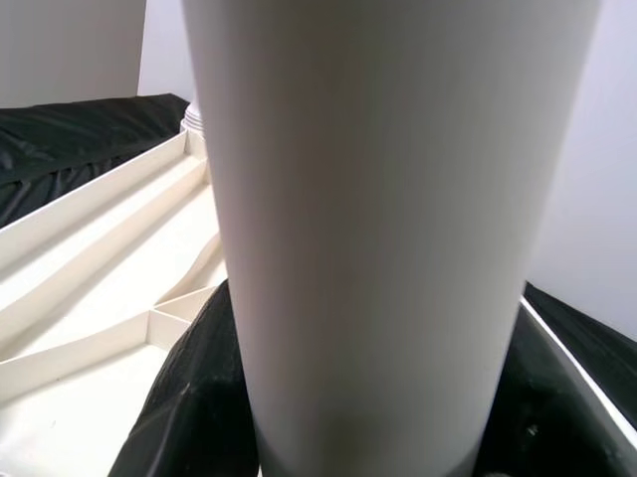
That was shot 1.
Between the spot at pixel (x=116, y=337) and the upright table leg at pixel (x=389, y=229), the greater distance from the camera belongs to the spot at pixel (x=116, y=337).
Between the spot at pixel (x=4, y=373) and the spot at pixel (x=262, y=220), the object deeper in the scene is the spot at pixel (x=4, y=373).
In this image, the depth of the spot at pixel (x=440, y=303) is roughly 54 mm.
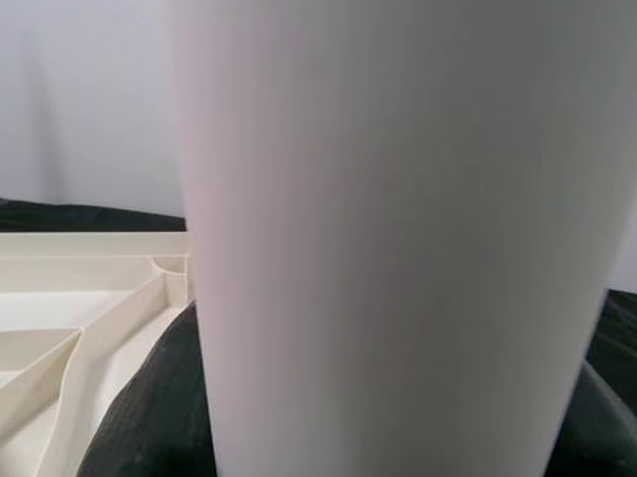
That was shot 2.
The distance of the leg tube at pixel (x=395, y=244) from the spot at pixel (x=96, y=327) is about 369 mm.
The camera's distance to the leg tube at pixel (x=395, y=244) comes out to 51 mm.
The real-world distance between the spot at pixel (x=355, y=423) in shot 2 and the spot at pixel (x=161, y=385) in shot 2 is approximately 24 mm.
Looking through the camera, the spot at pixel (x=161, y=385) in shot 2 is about 63 mm away.
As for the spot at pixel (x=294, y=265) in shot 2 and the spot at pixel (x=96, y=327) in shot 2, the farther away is the spot at pixel (x=96, y=327) in shot 2.
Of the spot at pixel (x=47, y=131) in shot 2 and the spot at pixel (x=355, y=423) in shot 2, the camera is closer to the spot at pixel (x=355, y=423) in shot 2.
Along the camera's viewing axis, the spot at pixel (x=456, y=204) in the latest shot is 49 mm out.
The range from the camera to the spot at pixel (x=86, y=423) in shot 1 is 209 mm.
